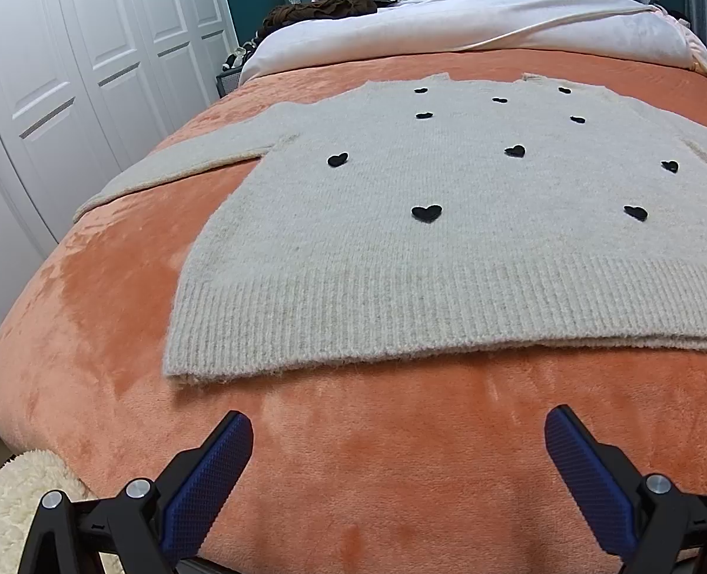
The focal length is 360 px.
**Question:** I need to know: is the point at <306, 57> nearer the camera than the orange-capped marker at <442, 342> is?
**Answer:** There isn't an orange-capped marker in this view.

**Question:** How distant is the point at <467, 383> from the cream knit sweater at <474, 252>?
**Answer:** 8.0 centimeters

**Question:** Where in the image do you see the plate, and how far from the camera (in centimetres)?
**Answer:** I can't spot any plate.

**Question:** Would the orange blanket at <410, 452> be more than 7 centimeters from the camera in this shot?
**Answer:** yes

